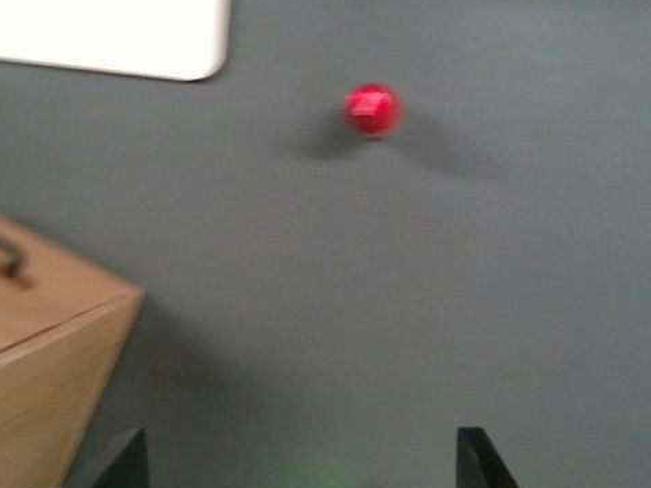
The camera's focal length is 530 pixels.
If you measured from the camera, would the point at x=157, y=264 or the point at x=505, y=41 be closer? point at x=505, y=41
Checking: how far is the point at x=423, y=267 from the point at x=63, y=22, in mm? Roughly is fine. 533
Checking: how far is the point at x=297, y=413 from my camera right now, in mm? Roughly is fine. 704
